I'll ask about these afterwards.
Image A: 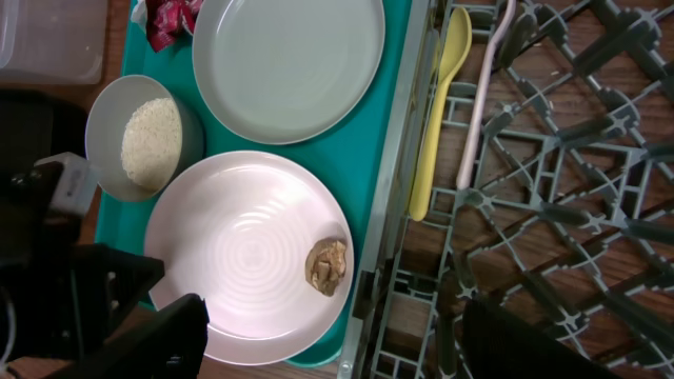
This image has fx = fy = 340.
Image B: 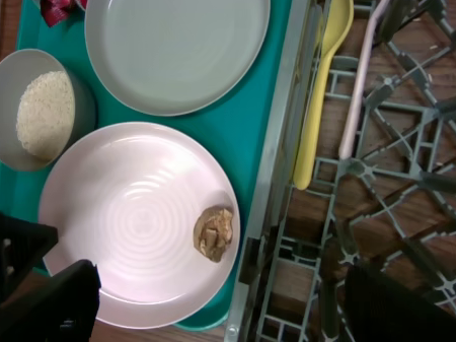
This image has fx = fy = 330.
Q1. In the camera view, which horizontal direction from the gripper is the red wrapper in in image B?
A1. Left

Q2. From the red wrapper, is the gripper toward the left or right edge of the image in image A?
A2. Right

